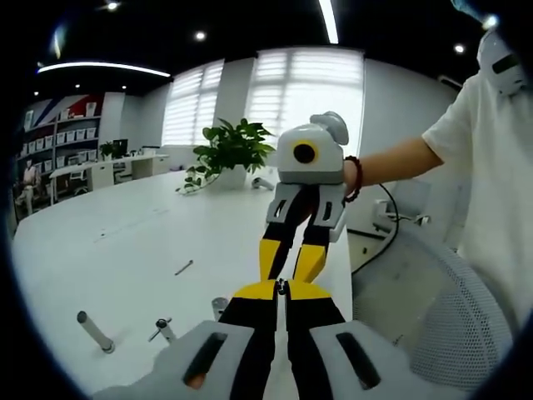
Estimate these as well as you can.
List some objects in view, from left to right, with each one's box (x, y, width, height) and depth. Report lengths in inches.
- white desk: [50, 154, 119, 51], 100.2 in
- metal cylinder: [156, 319, 21, 24], 4.4 in
- green potted plant: [183, 118, 92, 74], 30.6 in
- metal cylinder: [212, 297, 17, 24], 6.3 in

